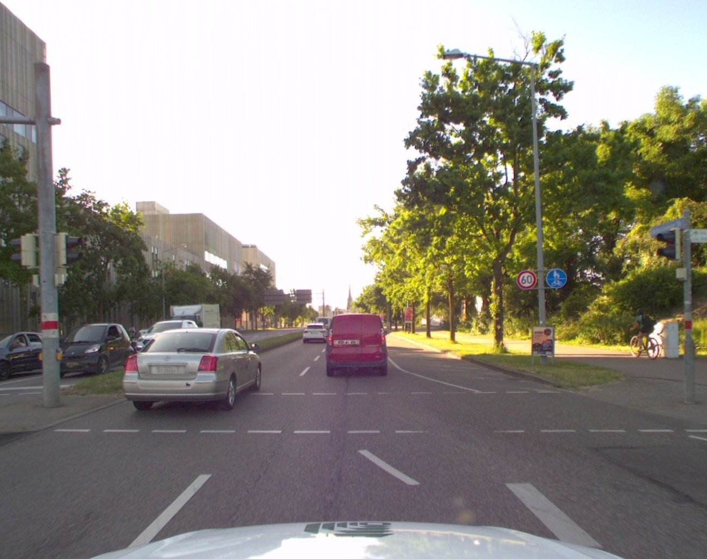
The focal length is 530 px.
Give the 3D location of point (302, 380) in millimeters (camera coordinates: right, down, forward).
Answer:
(-1399, 2701, 14036)

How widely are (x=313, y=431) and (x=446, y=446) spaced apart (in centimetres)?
197

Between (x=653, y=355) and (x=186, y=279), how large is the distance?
50471mm

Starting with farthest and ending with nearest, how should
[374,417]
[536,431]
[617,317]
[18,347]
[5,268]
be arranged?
[5,268] > [617,317] > [18,347] > [374,417] > [536,431]

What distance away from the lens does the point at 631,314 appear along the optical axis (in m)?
23.4

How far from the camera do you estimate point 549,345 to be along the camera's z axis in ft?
83.0

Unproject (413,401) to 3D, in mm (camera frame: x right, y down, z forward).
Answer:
(1171, 2387, 10312)

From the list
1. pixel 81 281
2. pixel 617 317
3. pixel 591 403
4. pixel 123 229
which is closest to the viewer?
pixel 591 403

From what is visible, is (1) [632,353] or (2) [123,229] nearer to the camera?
(1) [632,353]

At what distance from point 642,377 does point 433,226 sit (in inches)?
501

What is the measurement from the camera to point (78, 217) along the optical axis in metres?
38.5

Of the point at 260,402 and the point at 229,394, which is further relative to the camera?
the point at 260,402

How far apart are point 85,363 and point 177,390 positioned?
8.28 metres

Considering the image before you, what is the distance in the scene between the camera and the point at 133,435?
7.28 meters

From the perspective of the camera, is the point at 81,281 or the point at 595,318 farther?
the point at 81,281

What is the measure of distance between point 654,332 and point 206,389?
49.5 ft

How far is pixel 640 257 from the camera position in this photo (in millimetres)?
33270

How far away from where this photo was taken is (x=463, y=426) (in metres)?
7.82

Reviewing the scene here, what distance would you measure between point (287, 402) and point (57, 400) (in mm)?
4181

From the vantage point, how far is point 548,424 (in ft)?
26.4

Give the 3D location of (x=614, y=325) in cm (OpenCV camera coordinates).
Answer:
(1148, 204, 2363)

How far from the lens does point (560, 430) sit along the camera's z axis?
7.54 metres

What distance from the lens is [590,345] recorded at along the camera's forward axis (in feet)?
77.8
